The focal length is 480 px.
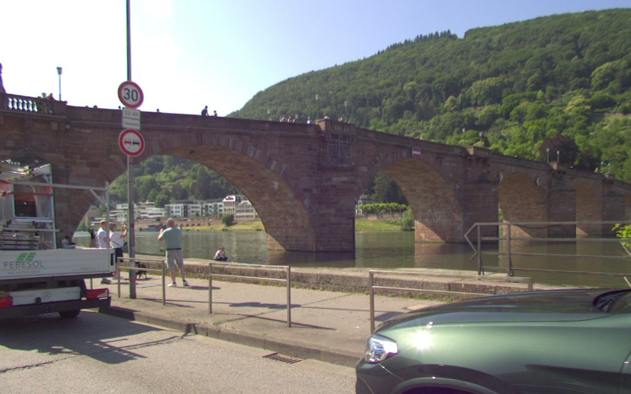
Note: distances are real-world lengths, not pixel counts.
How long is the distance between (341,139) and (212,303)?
41.4 m

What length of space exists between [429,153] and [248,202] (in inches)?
945

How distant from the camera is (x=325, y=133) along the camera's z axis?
47.4 meters

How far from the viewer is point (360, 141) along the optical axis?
171 feet

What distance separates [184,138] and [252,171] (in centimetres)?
853

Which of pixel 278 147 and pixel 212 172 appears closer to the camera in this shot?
pixel 278 147

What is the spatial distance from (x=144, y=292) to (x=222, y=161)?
33845mm

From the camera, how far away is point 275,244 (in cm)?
5168

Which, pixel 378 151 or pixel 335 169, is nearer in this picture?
pixel 335 169

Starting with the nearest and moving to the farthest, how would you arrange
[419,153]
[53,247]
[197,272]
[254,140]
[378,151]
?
1. [53,247]
2. [197,272]
3. [254,140]
4. [378,151]
5. [419,153]

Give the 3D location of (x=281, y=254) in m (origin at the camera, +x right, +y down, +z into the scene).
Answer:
(-3.64, 5.92, 50.82)

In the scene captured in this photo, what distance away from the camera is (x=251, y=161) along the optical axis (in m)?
43.1

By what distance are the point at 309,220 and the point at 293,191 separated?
131 inches

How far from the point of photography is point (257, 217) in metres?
52.2

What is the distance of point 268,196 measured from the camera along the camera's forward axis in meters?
48.5

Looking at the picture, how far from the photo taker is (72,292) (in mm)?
7662

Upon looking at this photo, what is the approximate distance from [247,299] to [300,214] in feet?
122

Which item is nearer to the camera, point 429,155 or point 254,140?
point 254,140

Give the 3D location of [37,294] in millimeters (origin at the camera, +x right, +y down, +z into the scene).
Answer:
(-4262, 1447, 7241)

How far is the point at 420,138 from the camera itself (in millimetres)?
61285

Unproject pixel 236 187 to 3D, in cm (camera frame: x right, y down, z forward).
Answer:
(-822, -96, 5018)

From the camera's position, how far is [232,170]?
46722 mm

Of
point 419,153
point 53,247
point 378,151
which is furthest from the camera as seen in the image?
point 419,153
